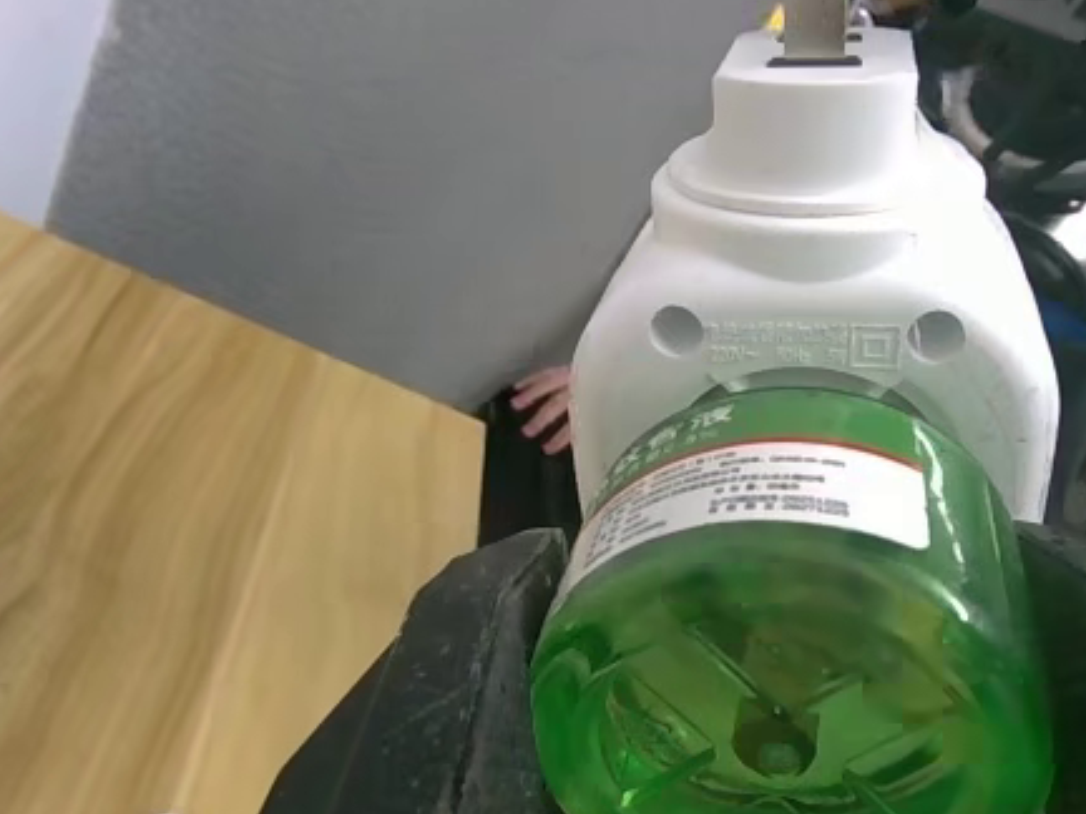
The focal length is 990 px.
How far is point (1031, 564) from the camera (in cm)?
8.7
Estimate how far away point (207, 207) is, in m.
0.709
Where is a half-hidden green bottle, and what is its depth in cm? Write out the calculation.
Location: (793, 719)
Edge pixels: (534, 697), (1026, 617)
Apparent size = √((1026 - 534)² + (697 - 617)²) = 498 px
True size ≈ 4.1 cm
Depth = focal length · true size / apparent size = 990 · 4.1 / 498 = 8.2 cm
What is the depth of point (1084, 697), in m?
0.077
